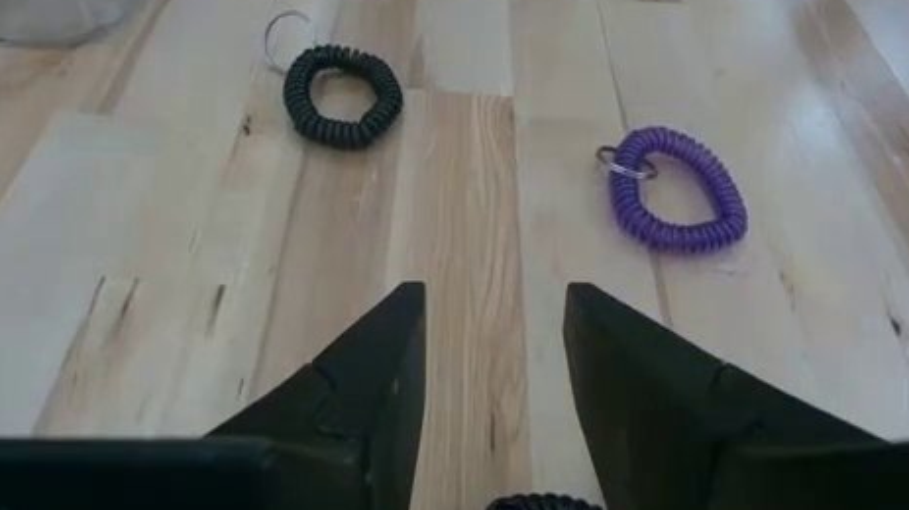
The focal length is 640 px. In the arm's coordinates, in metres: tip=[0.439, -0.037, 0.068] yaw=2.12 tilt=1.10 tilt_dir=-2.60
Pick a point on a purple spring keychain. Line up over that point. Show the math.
Purple spring keychain: at (701, 238)
Where the gripper would land: (476, 476)
Error right in the picture ≈ 0.078 m
Error up in the picture ≈ 0.075 m
Picture right, in the arm's axes = (cos(yaw), sin(yaw)) = (cos(2.12), sin(2.12)) = (-0.522, 0.853)
Picture up, in the arm's axes = (-sin(yaw), cos(yaw)) = (-0.853, -0.522)
Move = error right × picture right + error up × picture up = 0.078 × (-0.522, 0.853) + 0.075 × (-0.853, -0.522) = (-0.105, 0.027) m
Goal = tip + move = (0.439, -0.037) + (-0.105, 0.027) = (0.334, -0.010) m
Length of the move = √((-0.105)² + 0.027²) = 0.108 m
Already lined up (within 0.02 m)? 0.108 ≥ 0.02, so no
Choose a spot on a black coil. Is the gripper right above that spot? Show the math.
Black coil: at (334, 132)
Where the gripper would land: (476, 476)
Error right in the picture ≈ -0.048 m
Error up in the picture ≈ 0.117 m
Picture right, in the arm's axes = (cos(yaw), sin(yaw)) = (cos(2.12), sin(2.12)) = (-0.522, 0.853)
Picture up, in the arm's axes = (-sin(yaw), cos(yaw)) = (-0.853, -0.522)
Move = error right × picture right + error up × picture up = -0.048 × (-0.522, 0.853) + 0.117 × (-0.853, -0.522) = (-0.075, -0.102) m
Goal = tip + move = (0.439, -0.037) + (-0.075, -0.102) = (0.364, -0.139) m
Length of the move = √((-0.075)² + (-0.102)²) = 0.127 m
Lined up (within 0.02 m)? 0.127 ≥ 0.02, so no
